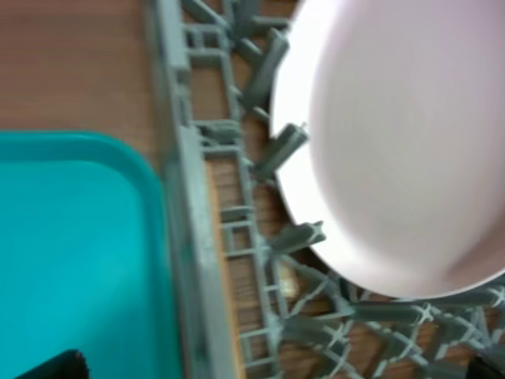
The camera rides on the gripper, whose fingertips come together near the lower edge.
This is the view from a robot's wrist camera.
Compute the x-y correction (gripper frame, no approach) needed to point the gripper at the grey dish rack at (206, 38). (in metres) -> Left 0.050 metres; up 0.072 metres
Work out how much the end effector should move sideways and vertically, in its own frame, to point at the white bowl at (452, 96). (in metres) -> Right 0.093 metres; up 0.044 metres
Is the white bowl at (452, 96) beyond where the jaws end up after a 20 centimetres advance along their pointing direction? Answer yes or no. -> No
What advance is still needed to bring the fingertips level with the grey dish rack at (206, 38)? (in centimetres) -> 23.6 centimetres
